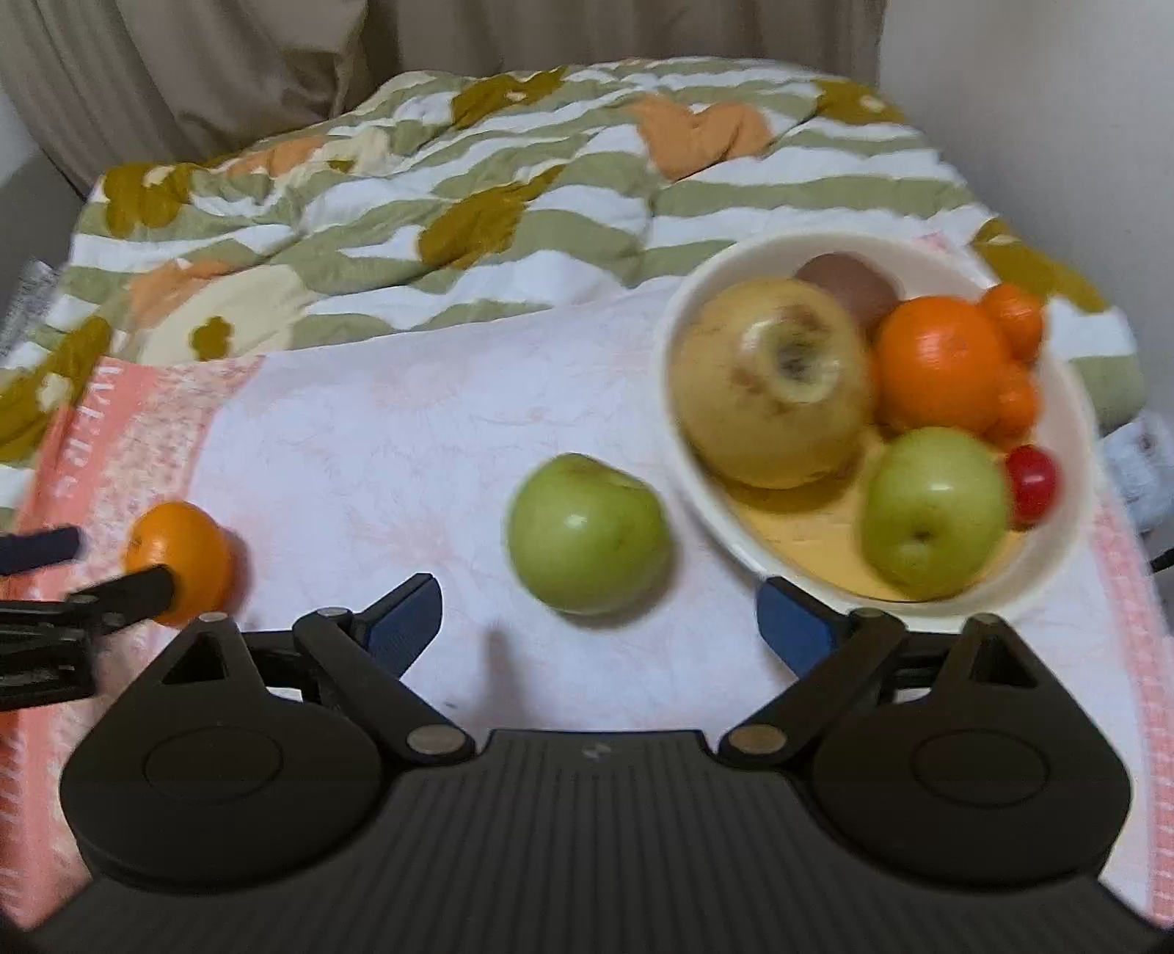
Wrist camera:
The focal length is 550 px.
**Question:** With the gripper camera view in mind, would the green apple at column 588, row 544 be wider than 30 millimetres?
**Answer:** Yes.

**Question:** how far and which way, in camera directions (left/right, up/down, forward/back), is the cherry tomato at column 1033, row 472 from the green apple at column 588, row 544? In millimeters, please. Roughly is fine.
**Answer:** Right: 174 millimetres, up: 19 millimetres, forward: 2 millimetres.

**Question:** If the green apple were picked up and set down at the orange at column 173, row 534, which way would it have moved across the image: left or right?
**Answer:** Left.

